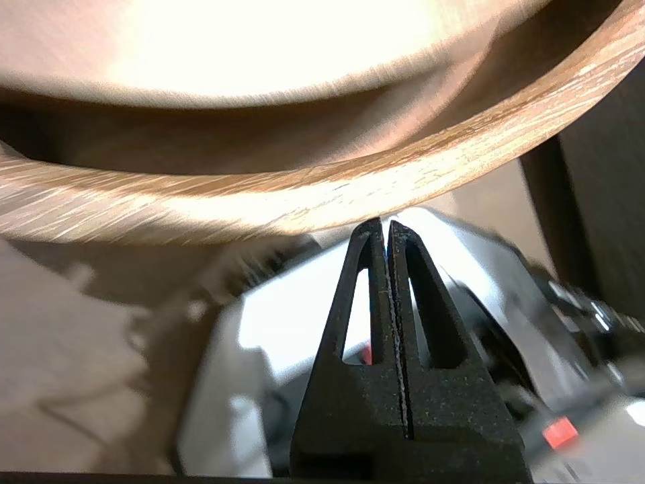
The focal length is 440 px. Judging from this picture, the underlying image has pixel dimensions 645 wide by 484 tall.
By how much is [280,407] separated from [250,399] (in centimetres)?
3.3

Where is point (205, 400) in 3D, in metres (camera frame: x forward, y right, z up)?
(0.446, -0.118, -0.160)

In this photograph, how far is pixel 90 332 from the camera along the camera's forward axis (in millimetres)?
645

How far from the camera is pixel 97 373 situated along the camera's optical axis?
64.6cm

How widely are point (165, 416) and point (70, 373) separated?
0.15 metres

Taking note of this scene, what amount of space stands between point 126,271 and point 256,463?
35.8 cm

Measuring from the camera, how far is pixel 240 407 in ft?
1.48

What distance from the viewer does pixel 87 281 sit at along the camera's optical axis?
2.121 ft

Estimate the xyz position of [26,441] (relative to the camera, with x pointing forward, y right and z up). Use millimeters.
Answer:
(627, -412, -279)

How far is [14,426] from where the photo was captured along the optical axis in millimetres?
622

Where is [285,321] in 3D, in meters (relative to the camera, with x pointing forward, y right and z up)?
(0.466, -0.039, -0.085)

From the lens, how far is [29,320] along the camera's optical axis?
627 millimetres

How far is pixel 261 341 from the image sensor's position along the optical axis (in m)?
0.46

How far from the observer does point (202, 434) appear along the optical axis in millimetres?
446

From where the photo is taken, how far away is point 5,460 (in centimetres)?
62.1
